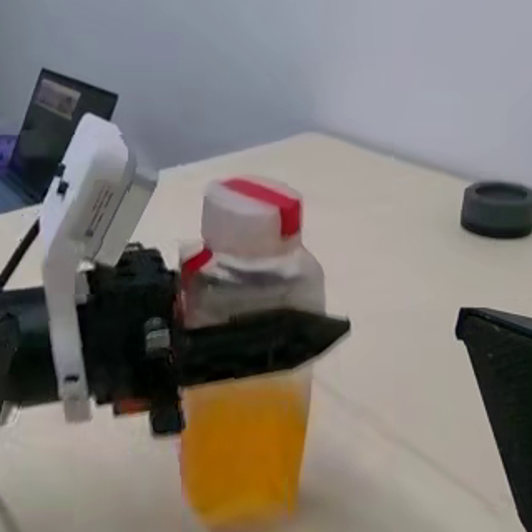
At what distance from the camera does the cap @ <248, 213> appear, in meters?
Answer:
0.241 m.
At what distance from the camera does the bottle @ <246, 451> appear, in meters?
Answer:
0.301 m.
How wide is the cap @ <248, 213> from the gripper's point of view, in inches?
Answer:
1.5 in.
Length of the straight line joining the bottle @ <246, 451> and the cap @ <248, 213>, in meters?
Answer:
0.121 m.
